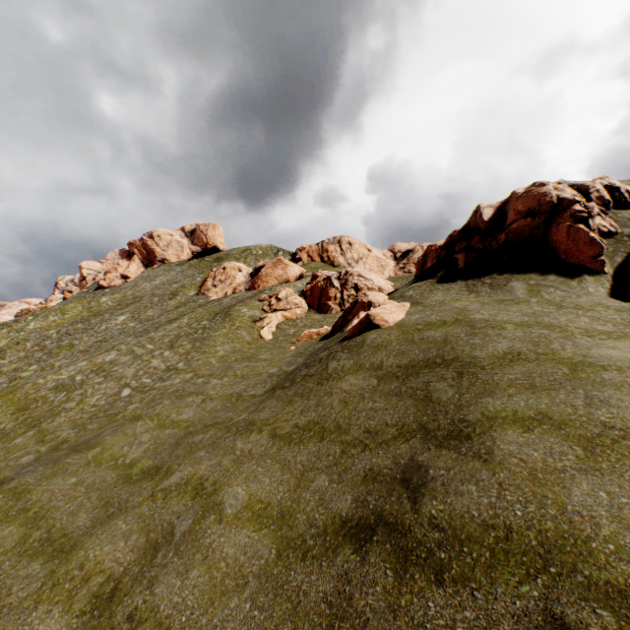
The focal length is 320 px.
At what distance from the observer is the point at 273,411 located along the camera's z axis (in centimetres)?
1372

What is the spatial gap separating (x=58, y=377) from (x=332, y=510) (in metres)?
32.5

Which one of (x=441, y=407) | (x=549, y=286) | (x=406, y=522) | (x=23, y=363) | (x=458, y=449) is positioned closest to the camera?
(x=406, y=522)

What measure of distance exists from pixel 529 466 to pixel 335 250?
67.2m

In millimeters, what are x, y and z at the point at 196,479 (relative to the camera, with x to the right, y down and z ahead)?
(-4136, 5750, 10984)

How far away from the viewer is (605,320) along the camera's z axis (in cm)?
1237

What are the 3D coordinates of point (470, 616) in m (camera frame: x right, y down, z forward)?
(2.34, 4.55, 4.75)

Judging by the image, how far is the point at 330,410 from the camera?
1209 centimetres

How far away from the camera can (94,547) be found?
9336 mm

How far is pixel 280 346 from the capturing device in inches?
1136

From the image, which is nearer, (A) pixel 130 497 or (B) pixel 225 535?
(B) pixel 225 535

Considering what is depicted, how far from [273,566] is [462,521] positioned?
14.2 ft

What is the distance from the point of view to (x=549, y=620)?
428 centimetres

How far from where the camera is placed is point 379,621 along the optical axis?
5203 mm

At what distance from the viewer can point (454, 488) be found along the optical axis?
667cm

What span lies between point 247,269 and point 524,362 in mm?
55850

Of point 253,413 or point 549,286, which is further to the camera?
point 549,286

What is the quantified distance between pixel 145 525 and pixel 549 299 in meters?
18.7

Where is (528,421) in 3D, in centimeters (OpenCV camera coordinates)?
(515, 258, 761)

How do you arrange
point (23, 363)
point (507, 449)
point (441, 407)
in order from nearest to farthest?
point (507, 449), point (441, 407), point (23, 363)

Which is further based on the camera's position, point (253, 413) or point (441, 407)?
point (253, 413)

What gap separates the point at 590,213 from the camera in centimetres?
1792

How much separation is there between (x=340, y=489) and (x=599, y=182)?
23.6 m
